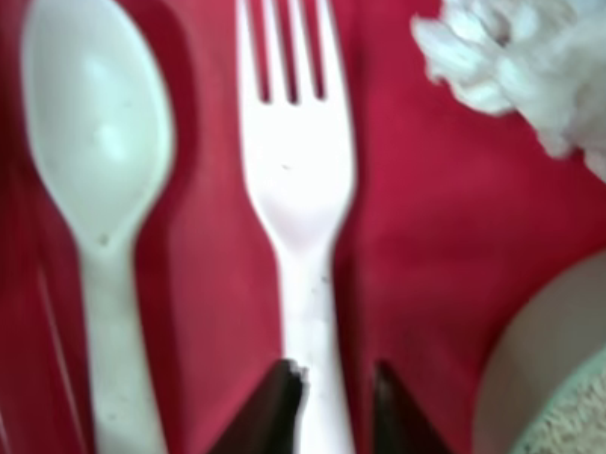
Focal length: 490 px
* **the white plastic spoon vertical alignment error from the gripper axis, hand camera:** 0.049 meters up
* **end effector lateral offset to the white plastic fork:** 0.008 meters left
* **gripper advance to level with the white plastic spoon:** 0.035 meters
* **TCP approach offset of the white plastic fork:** 0.036 meters
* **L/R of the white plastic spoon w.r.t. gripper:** left
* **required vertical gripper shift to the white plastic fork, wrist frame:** 0.040 meters up
